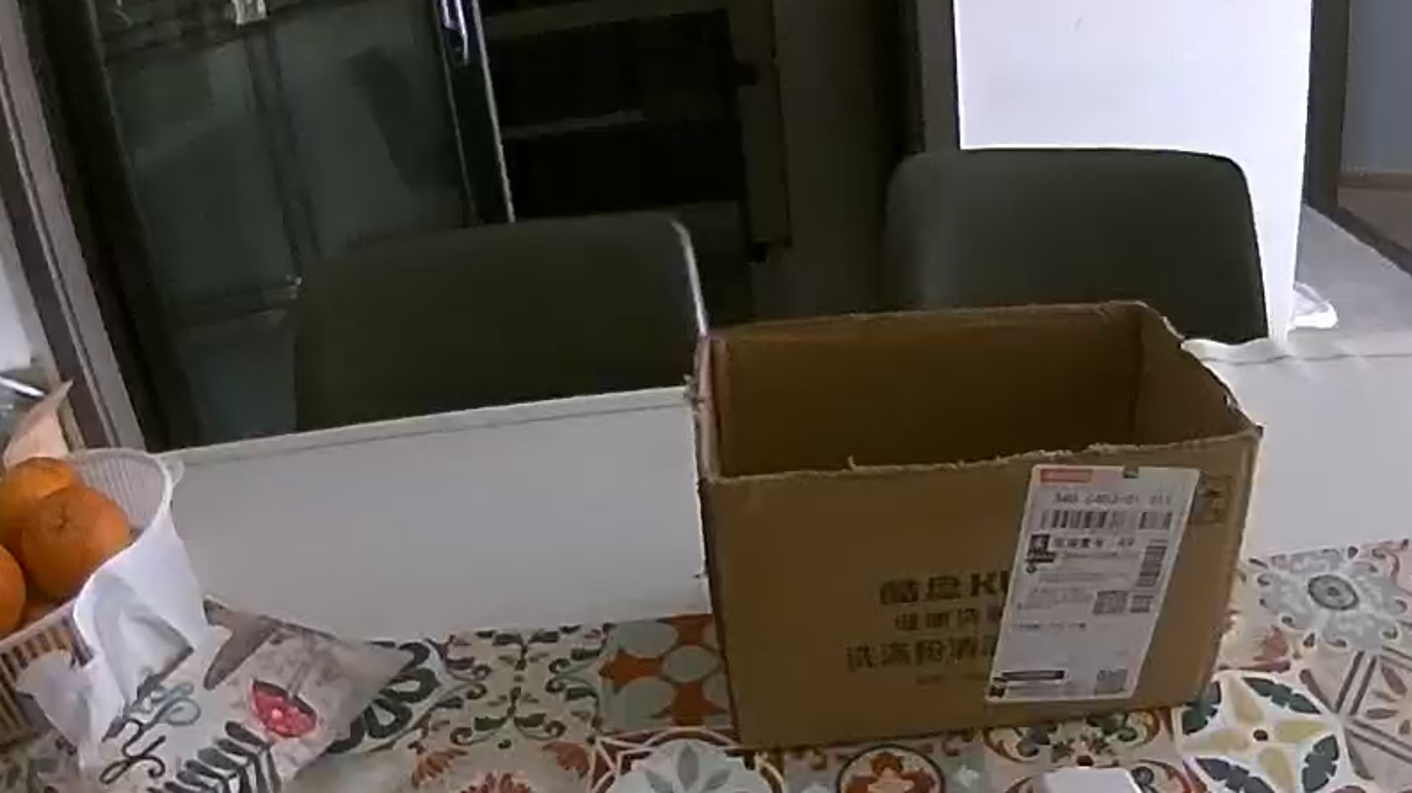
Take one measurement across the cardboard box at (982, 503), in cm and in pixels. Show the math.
Physical size ≈ 20.6 cm
Edge pixels: (968, 312), (998, 722)
Apparent size = sqrt((998 - 968)^2 + (722 - 312)^2) = 411 px
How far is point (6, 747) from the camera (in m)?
0.546
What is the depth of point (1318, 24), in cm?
313.0
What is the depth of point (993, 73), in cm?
149.8
